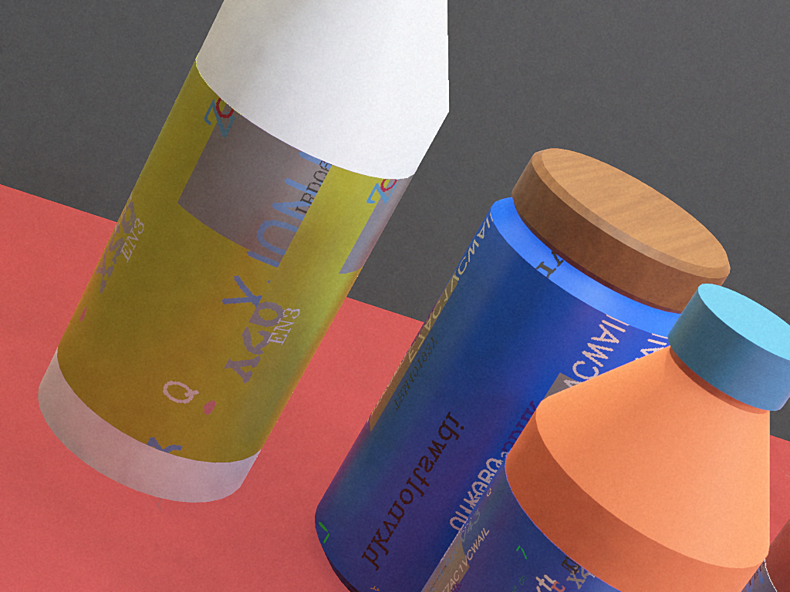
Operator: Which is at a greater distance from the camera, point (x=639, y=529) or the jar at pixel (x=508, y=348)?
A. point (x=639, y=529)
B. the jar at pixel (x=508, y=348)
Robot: B.
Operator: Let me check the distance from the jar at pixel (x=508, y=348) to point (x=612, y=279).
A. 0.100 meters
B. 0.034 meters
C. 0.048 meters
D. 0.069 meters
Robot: B.
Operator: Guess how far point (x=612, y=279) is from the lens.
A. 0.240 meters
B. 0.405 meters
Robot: B.
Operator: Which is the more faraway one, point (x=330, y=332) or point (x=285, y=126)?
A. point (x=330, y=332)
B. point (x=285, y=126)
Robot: A.
